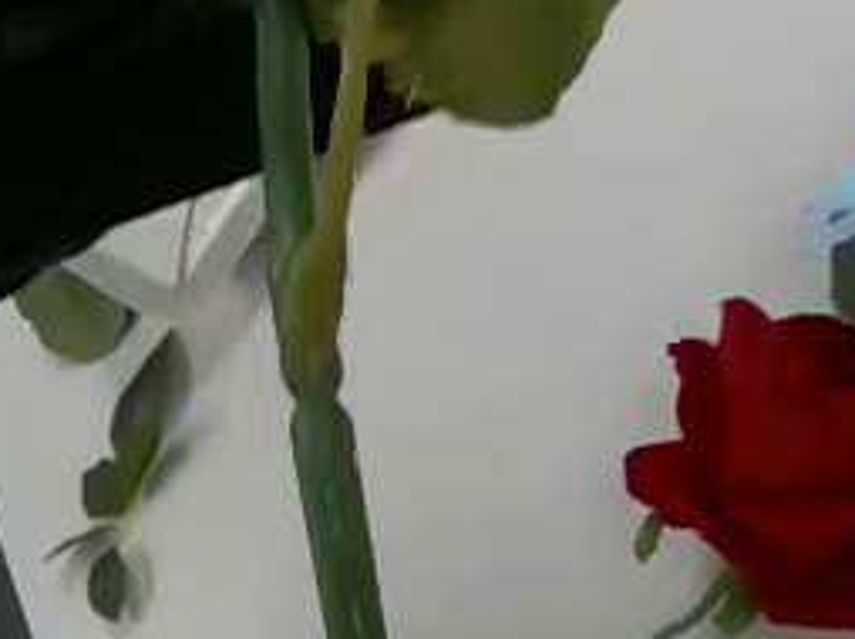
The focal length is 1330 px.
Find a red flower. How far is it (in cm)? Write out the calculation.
Pixel: (816, 465)
Edge pixels: (746, 584), (850, 328)
Apparent size = √((850 - 746)² + (584 - 328)²) = 276 px
True size ≈ 7.9 cm
Depth = focal length · true size / apparent size = 1330 · 7.9 / 276 = 38.1 cm
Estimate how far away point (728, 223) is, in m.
0.476
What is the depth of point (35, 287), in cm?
78.6
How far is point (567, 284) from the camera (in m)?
0.522
